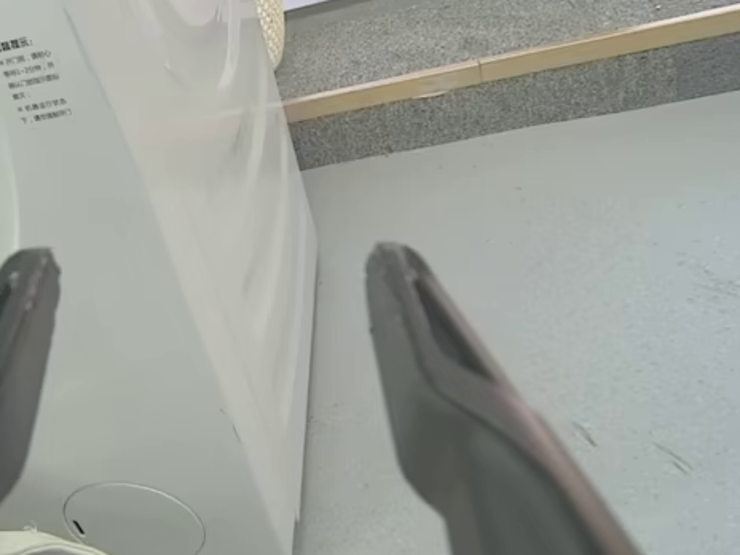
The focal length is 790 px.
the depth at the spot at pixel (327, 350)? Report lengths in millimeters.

809 mm

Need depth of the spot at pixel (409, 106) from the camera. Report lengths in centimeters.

101.1 cm

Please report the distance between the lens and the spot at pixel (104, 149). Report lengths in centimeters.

38.1 cm

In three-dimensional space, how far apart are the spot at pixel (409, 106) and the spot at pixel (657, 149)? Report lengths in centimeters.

28.6 cm

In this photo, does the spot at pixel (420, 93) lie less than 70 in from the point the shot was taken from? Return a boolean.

true

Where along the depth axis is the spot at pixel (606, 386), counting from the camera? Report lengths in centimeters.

72.8 cm

